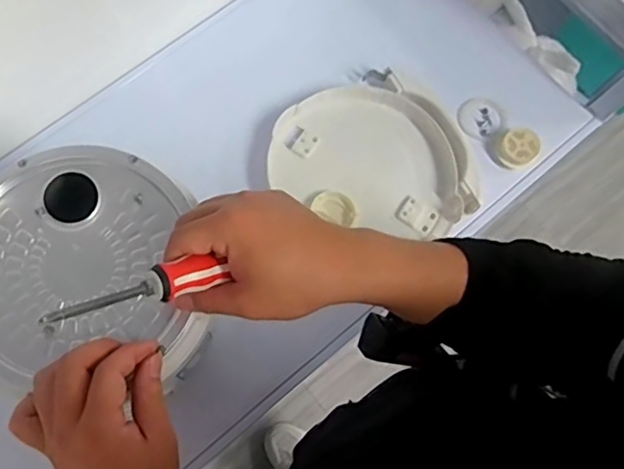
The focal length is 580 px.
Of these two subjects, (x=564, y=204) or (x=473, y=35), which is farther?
(x=564, y=204)

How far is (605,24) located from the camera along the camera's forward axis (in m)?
0.694

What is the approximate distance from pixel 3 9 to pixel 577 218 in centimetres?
188.4

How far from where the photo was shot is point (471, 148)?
2.291 feet

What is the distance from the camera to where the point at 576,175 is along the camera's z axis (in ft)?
6.576

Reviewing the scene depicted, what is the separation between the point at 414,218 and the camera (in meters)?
0.664

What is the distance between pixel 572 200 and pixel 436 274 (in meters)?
1.836

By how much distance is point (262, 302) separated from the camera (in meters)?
0.371

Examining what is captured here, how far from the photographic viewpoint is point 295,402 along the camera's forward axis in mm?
1513

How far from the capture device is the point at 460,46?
2.579ft

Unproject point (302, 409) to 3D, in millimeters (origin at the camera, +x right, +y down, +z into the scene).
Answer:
(-26, 459, 1513)

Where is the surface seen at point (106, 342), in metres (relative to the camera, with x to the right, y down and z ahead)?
(-0.138, 0.073, 0.375)

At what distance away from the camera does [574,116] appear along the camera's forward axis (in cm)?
74.1

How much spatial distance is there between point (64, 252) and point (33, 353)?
7.7 cm

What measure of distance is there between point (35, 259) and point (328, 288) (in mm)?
222

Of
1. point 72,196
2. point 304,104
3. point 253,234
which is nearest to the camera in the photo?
point 253,234

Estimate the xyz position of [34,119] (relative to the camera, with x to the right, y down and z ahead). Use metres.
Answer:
(-0.367, -0.152, 0.745)

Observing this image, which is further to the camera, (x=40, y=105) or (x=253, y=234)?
(x=40, y=105)

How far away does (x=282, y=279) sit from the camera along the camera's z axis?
364mm

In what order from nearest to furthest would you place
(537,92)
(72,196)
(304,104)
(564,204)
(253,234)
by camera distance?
(253,234) < (72,196) < (304,104) < (537,92) < (564,204)

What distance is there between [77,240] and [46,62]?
41.3cm

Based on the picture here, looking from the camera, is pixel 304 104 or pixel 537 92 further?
pixel 537 92

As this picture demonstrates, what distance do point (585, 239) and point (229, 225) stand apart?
197.5 cm
